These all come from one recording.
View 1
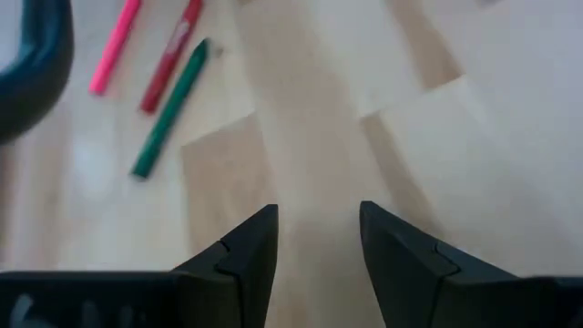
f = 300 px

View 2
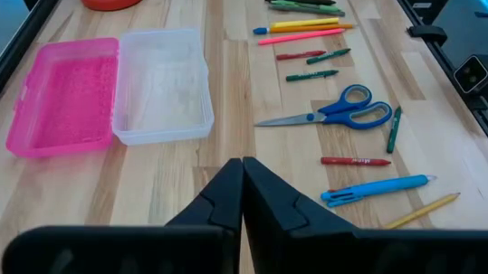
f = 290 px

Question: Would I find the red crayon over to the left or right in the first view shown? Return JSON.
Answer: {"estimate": "left"}

